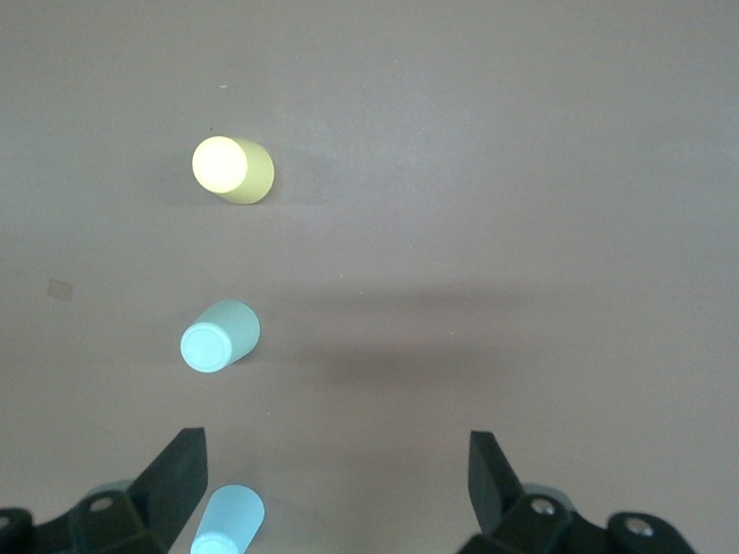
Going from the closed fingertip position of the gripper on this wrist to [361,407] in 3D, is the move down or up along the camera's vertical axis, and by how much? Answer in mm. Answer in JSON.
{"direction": "down", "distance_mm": 106}

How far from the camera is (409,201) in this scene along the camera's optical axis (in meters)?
0.537

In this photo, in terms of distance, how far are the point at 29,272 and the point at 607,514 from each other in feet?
2.661

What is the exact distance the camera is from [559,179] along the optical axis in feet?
1.743

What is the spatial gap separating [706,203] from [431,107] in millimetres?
351

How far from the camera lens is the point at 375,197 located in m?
0.536

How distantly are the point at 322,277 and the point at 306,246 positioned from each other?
0.141 ft

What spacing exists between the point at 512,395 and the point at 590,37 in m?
0.437

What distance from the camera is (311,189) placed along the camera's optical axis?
1.758 ft

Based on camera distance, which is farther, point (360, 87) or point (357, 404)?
point (357, 404)

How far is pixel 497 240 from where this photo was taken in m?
0.542

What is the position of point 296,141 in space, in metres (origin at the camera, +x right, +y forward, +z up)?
(-0.090, 0.528, 0.163)

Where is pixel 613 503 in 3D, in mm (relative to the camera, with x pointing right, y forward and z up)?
(321, 589, -300)

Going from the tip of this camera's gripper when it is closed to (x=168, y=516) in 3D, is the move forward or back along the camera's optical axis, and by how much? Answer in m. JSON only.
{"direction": "back", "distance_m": 0.042}

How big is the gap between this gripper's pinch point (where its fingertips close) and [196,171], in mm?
374

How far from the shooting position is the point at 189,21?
1.672ft

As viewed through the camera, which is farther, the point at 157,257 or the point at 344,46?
the point at 157,257

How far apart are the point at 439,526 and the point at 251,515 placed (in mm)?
249

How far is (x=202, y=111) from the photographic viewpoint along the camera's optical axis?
0.524m

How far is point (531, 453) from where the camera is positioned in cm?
58.0

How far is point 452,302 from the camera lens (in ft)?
1.815

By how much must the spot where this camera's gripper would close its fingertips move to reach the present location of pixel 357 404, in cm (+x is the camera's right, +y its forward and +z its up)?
(-0.8, 40.9, -10.2)

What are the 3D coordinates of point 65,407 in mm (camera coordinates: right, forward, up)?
(-401, 577, -169)

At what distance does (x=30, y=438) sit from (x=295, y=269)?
0.420 meters
